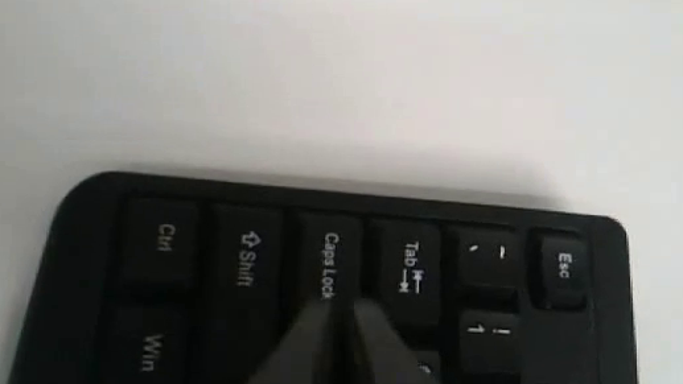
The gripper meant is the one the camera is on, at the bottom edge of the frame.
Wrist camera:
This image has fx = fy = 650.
Q: Robot self-check: advance 6.9 centimetres in gripper direction; still short of the key seen at (161, 227)?
A: No
Q: Suppose you drive the end effector forward by 1.1 centimetres. Would you still come up short of the keyboard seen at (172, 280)?
A: Yes
Q: am I lined up on the keyboard to within 2 centimetres
A: No
Q: In the end effector frame, what up/down move lines me up with the key seen at (161, 227), in cm?
A: up 1.6
Q: gripper to the key seen at (161, 227): go left or go right?
A: left
